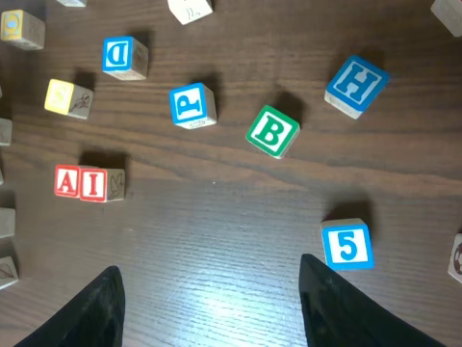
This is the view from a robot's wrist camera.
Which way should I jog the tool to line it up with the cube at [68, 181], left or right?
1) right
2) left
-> 2
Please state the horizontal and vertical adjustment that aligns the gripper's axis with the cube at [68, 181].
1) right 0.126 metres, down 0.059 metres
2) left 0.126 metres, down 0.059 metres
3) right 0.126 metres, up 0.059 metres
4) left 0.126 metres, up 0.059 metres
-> 2
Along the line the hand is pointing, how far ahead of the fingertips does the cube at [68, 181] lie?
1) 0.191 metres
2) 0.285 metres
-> 1
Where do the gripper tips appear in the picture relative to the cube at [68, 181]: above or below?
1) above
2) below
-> 2
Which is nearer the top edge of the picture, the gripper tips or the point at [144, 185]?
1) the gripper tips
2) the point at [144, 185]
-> 2
